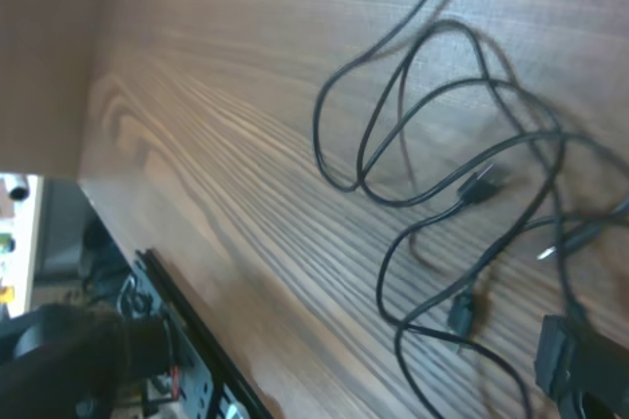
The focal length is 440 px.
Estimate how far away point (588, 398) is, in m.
0.081
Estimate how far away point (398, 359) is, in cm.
26.9
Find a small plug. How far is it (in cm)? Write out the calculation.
Pixel: (482, 185)
Edge pixels: (466, 201), (501, 166)
Size in pixels = sqrt((501 - 466)^2 + (201 - 166)^2) = 49 px
True size ≈ 2.6 cm
Distance from the camera = focal length * true size / size in pixels = 440 * 2.6 / 49 = 23.3 cm
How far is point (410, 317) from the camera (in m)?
0.264
